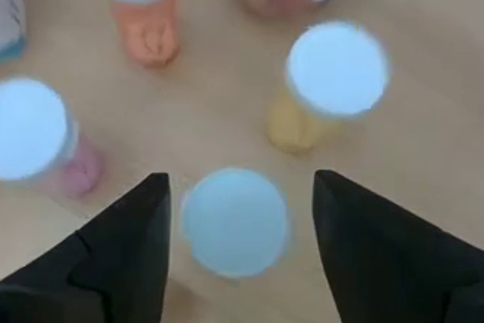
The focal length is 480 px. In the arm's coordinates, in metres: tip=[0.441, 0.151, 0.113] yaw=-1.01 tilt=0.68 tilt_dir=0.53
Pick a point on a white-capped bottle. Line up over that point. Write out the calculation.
White-capped bottle: at (234, 221)
Where the gripper would land: (238, 199)
Gap right in the picture ~ -0.001 m
Gap up in the picture ~ -0.005 m
Picture right, in the arm's axes = (cos(yaw), sin(yaw)) = (cos(-1.01), sin(-1.01)) = (0.532, -0.847)
Picture up, in the arm's axes = (-sin(yaw), cos(yaw)) = (0.847, 0.532)
Move = gap right * picture right + gap up * picture up = -0.001 * (0.532, -0.847) + (-0.005) * (0.847, 0.532) = (-0.005, -0.002) m
New position = tip + move = (0.441, 0.151) + (-0.005, -0.002) = (0.436, 0.149) m
Distance to move = sqrt((-0.005)**2 + (-0.002)**2) = 0.005 m
Lined up before the move (within 0.02 m)? 0.005 < 0.02, so yes
